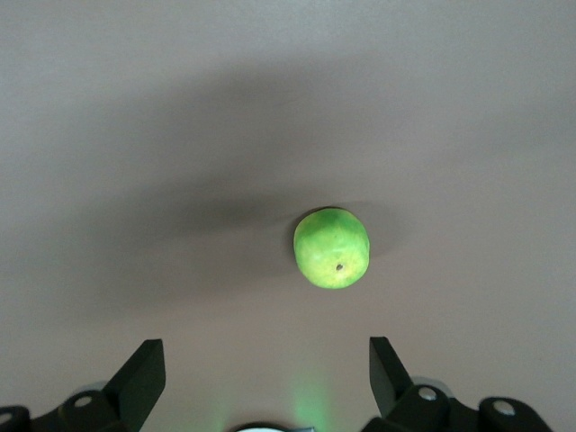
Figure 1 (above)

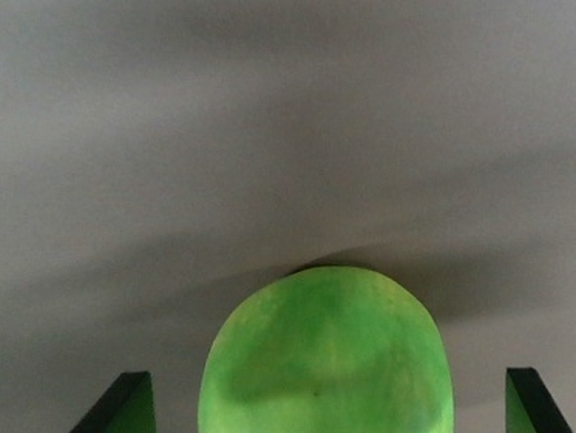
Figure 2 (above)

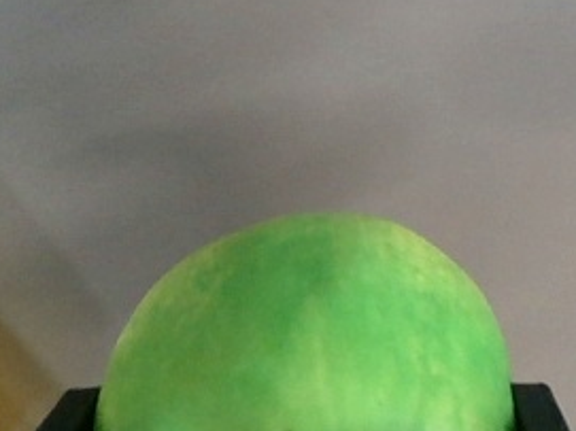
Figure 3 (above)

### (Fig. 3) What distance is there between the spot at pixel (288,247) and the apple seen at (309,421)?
About 3.3cm

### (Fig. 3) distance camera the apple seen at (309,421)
About 12.5cm

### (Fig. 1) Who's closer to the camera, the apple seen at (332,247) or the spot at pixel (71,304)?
The apple seen at (332,247)

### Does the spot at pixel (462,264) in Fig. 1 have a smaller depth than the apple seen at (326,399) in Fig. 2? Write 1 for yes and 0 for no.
0

